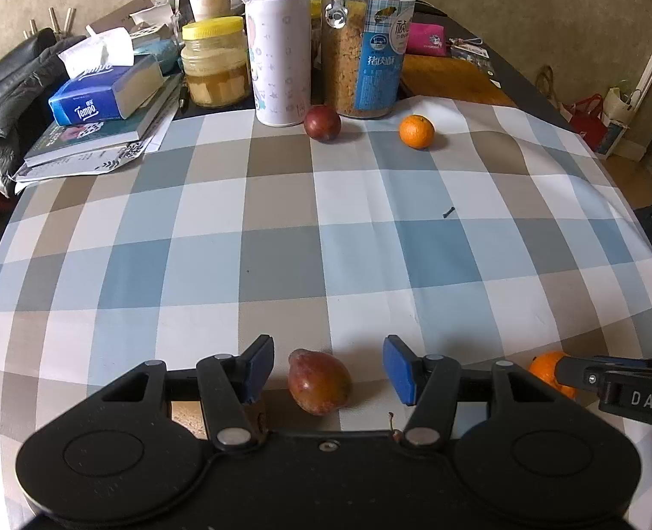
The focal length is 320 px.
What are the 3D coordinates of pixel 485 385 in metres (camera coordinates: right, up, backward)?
(0.051, -0.039, -0.089)

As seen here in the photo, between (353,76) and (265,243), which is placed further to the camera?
(353,76)

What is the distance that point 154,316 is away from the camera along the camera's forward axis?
8.53 inches

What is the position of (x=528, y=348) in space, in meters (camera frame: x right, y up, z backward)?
(0.159, -0.065, -0.209)

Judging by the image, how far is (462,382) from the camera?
0.302ft

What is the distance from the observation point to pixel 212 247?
250 mm

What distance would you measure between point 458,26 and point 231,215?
85.7 cm

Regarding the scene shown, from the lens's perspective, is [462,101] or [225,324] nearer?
[225,324]

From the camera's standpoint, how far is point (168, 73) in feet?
1.37

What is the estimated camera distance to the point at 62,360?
0.624 ft

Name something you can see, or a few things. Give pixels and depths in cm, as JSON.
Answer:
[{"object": "dark red round fruit", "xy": [322, 124], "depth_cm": 30.0}, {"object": "tissue box", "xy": [104, 95], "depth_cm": 28.8}, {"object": "blue label", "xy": [366, 61], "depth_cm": 27.7}, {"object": "yellow-lidded jar", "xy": [216, 65], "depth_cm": 30.5}, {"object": "reddish-brown oval fruit", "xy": [319, 387], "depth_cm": 16.9}, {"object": "small dark scrap", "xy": [449, 212], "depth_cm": 27.5}]

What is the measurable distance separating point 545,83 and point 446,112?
171.1 centimetres

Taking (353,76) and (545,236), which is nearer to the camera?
(545,236)

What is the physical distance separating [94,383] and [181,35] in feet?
1.93

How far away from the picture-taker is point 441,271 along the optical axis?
9.58 inches

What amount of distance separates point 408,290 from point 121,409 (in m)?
0.21

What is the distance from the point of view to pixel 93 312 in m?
0.21

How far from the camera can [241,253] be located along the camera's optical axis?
24.7 cm
